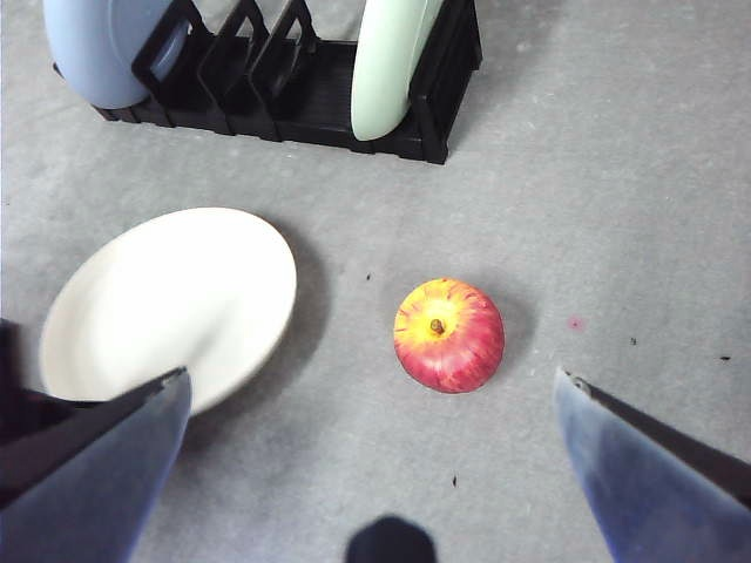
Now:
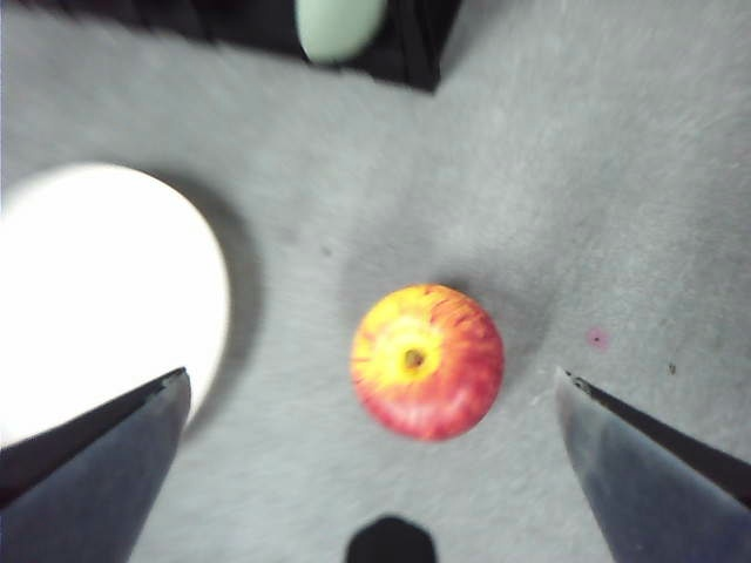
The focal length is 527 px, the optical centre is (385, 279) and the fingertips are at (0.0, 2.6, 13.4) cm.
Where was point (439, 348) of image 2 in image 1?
[455, 315]
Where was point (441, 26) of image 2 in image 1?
[448, 116]
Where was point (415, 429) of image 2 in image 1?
[441, 374]
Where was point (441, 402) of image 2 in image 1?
[458, 350]
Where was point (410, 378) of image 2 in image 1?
[435, 338]
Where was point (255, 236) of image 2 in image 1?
[313, 270]
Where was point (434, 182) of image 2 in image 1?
[447, 223]
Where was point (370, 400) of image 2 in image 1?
[407, 357]
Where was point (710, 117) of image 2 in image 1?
[645, 166]
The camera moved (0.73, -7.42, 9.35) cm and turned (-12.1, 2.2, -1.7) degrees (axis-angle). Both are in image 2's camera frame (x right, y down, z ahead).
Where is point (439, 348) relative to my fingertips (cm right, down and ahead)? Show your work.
Same point in image 1: (455, 315)
Lens distortion: small
Corrected for the turn = (455, 315) rotated by (12.1, -2.2, 1.7) degrees = (435, 205)
Parallax in y = 205 - 348 = -143 px
Pixels from centre = 205 - 279 = -74 px
Depth = (focal length × move down - pixels from centre × move ahead) / parallax = (527 × (-7.42) - (-74) × 9.35) / (-143) = (-3910.34 - (-691.9)) / (-143) = -3218.44 / (-143) = 22.5 cm
Right of the camera = (x - centre x) × depth / focal length = (439 - 385) × 22.5 / 527 = 2.3 cm
Down from the camera = (y - centre y) × depth / focal length = (348 - 279) × 22.5 / 527 = 2.9 cm
From the fingertips = (right, down, depth) - fingertips = (2.3, 2.9, 22.5) - (0.0, 2.6, 13.4) = (2.3, 0.3, 9.1) cm
Between the fingers? no
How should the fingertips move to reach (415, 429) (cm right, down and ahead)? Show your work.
Same point in image 1: (441, 374)
Lens distortion: small
Corrected for the turn = (441, 374) rotated by (12.1, -2.2, 1.7) degrees = (419, 263)
Parallax in y = 263 - 429 = -166 px
Pixels from centre = 263 - 279 = -16 px
Depth = (focal length × move down - pixels from centre × move ahead) / parallax = (527 × (-7.42) - (-16) × 9.35) / (-166) = (-3910.34 - (-149.6)) / (-166) = -3760.74 / (-166) = 22.7 cm
Right of the camera = (x - centre x) × depth / focal length = (415 - 385) × 22.7 / 527 = 1.3 cm
Down from the camera = (y - centre y) × depth / focal length = (429 - 279) × 22.7 / 527 = 6.5 cm
From the fingertips = (right, down, depth) - fingertips = (1.3, 6.5, 22.7) - (0.0, 2.6, 13.4) = (1.3, 3.9, 9.3) cm
Between the fingers? no
